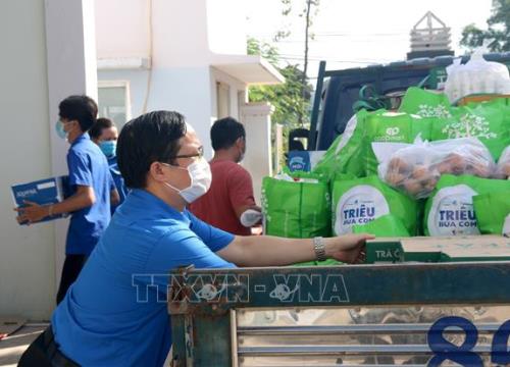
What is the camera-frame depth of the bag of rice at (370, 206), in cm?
267.2
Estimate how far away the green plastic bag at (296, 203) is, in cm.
292.0
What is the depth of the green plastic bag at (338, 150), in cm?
315.0
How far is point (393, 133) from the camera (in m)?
2.984
